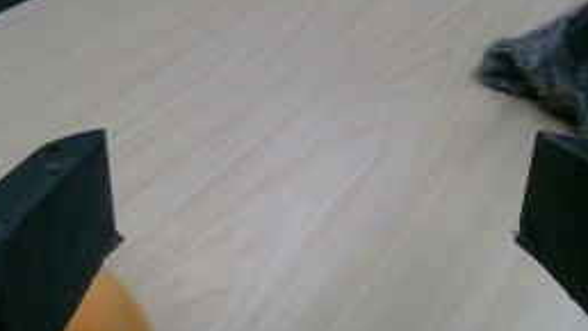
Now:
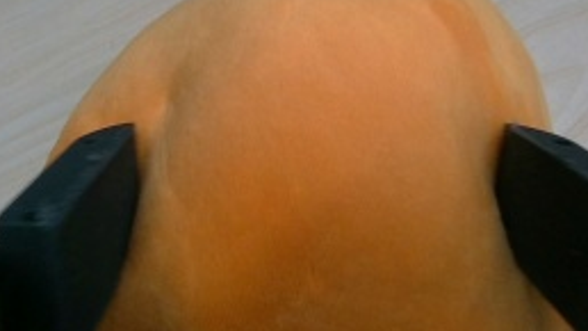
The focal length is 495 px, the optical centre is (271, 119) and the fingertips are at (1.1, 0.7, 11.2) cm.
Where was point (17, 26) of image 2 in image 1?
out of view
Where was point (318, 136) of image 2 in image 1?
out of view
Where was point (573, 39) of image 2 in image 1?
[279, 202]
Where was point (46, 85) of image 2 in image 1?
out of view
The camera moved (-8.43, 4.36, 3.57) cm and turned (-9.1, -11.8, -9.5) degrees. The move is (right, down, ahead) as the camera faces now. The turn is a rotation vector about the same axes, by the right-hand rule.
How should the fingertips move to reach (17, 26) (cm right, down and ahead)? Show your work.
Match in image 1: out of view, so can't triangulate
Depth by eye ≈ 28.1 cm
Right of the camera = (x - centre x) × depth / focal length = (17 - 271) × 28.1 / 495 = -14.4 cm
Down from the camera = (y - centre y) × depth / focal length = (26 - 119) × 28.1 / 495 = -5.3 cm
Offset = (right, down, depth) - fingertips = (-14.4, -5.3, 28.1) - (1.1, 0.7, 11.2) = (-15.5, -6.0, 16.9) cm
If I closed now, would that point be between the fingertips? no
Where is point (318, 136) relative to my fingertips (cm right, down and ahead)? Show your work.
Match in image 1: out of view, so can't triangulate
Depth by eye ≈ 8.6 cm
Right of the camera = (x - centre x) × depth / focal length = (318 - 271) × 8.6 / 495 = 0.8 cm
Down from the camera = (y - centre y) × depth / focal length = (136 - 119) × 8.6 / 495 = 0.3 cm
Offset = (right, down, depth) - fingertips = (0.8, 0.3, 8.6) - (1.1, 0.7, 11.2) = (-0.3, -0.4, -2.6) cm
If I closed now, would that point be between the fingertips? maybe
